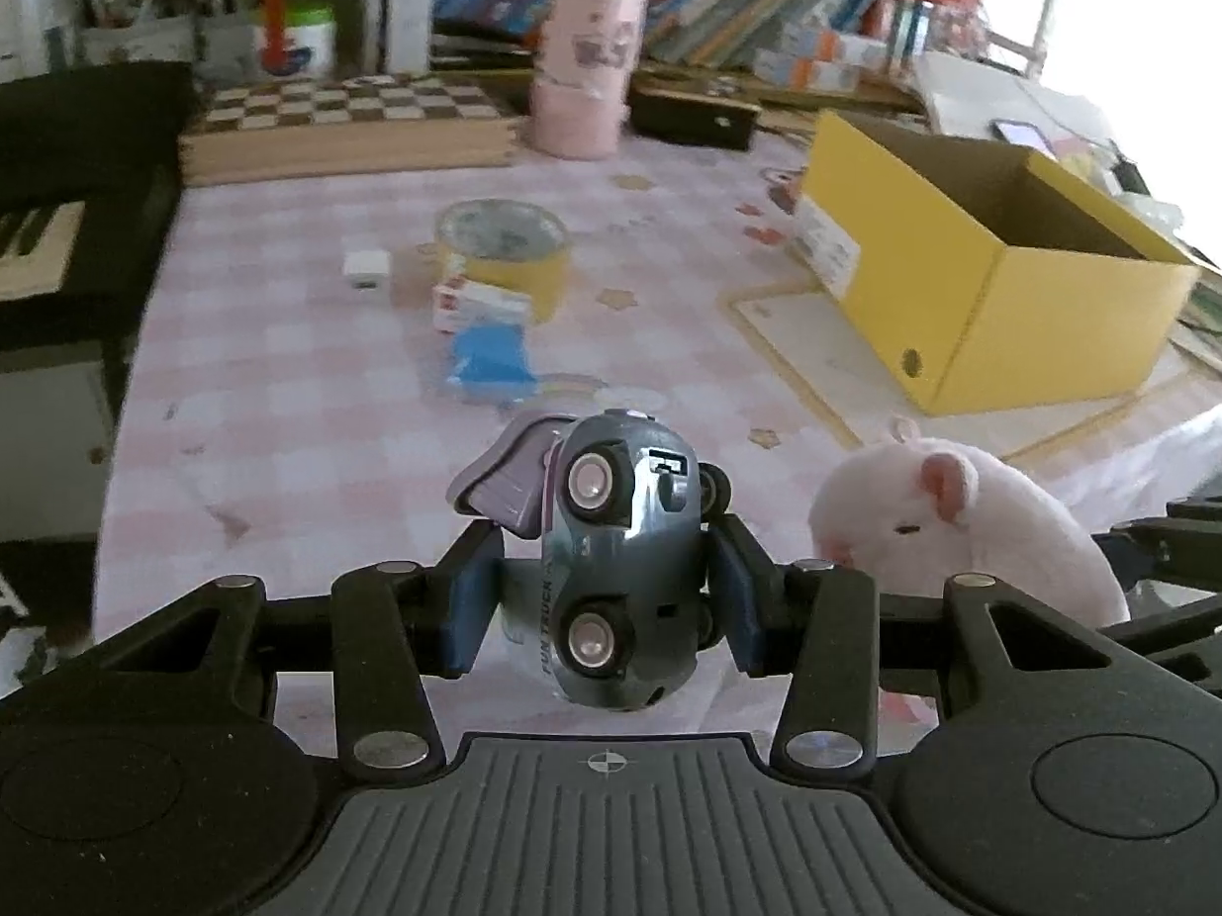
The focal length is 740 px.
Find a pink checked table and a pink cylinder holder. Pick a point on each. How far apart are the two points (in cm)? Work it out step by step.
Pink checked table: at (290, 385), depth ≈ 35.7 cm
Pink cylinder holder: at (588, 68), depth ≈ 61.3 cm
Offset across the image ≈ 30.2 cm
Depth offset = 61.3 − 35.7 = 25.6 cm
Distance = √(offset across the image² + depth offset²) = √(30.2² + 25.6²) = 39.6 cm
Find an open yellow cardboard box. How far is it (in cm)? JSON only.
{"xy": [994, 256], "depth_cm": 35.3}
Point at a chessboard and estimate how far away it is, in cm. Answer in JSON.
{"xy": [349, 119], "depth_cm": 55.7}
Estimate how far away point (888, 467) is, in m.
0.177
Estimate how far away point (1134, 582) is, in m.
0.183
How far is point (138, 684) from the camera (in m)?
0.062
